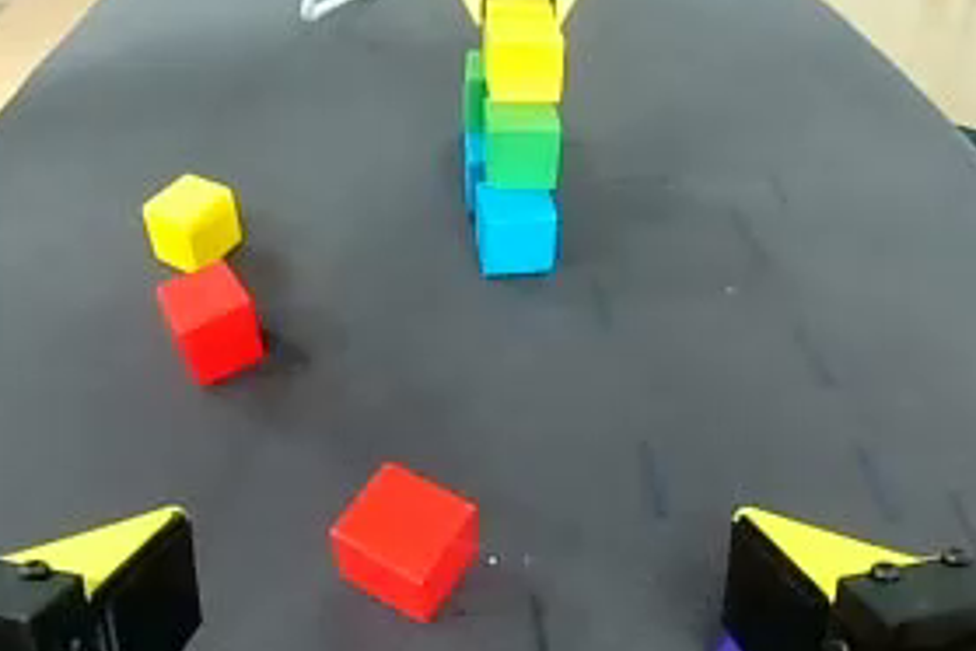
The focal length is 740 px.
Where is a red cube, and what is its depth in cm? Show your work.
Location: (204, 306)
Edges: (191, 273), (236, 372)
Span in pixels = sqrt((236 - 191)^2 + (372 - 273)^2) = 109 px
Physical span ≈ 4.1 cm
Distance = focal length * physical span / span in pixels = 740 * 4.1 / 109 = 27.8 cm
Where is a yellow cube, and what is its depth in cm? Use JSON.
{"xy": [197, 215], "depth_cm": 29.9}
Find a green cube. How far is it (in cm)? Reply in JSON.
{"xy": [522, 138], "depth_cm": 29.5}
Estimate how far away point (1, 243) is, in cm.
33.1
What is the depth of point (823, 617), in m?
0.070
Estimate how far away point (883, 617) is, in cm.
6.0
